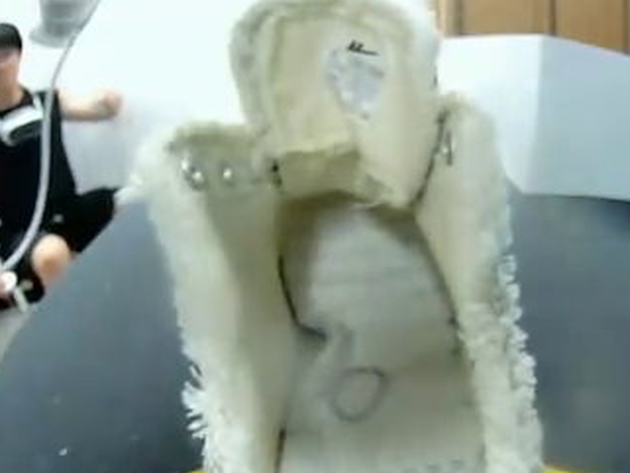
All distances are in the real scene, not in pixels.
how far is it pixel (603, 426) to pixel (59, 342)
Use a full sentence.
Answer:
The distance separating pixel (603, 426) and pixel (59, 342) is roughly 263 millimetres.
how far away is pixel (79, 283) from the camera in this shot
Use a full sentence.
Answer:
From the lens, pixel (79, 283) is about 261 millimetres away.
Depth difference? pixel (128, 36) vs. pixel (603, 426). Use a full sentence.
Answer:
How much farther pixel (128, 36) is than pixel (603, 426) from the camera: 1243 millimetres.
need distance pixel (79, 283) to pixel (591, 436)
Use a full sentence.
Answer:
The distance from pixel (79, 283) to pixel (591, 436) is 306 millimetres.
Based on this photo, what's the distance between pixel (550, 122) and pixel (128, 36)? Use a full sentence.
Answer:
Pixel (550, 122) and pixel (128, 36) sit about 1553 millimetres from each other.
